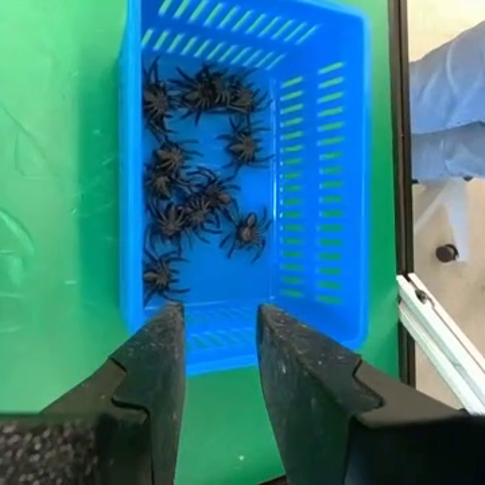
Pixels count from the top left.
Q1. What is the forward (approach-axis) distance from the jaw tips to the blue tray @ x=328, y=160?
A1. ~11.6 centimeters

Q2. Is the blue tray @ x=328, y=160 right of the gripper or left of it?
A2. right

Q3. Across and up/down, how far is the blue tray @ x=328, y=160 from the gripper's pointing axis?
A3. 6.0 centimeters to the right; 2.2 centimeters up

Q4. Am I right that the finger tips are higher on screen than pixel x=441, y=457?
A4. yes

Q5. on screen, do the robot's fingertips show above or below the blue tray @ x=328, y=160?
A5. below

